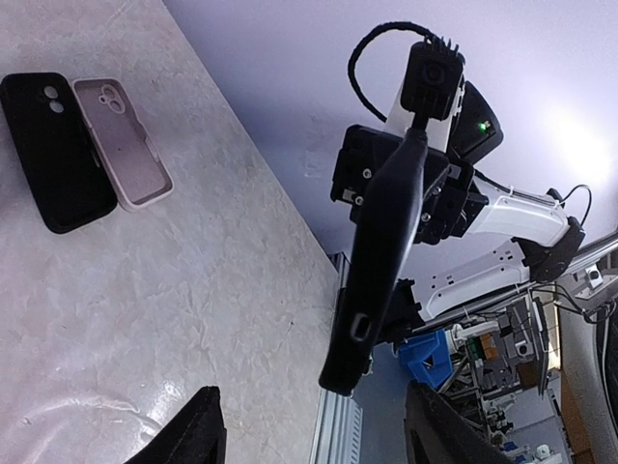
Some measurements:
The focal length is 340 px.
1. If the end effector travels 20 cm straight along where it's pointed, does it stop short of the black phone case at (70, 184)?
no
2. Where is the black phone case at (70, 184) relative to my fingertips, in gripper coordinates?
19.8 cm left, 2.2 cm up, 16.3 cm forward
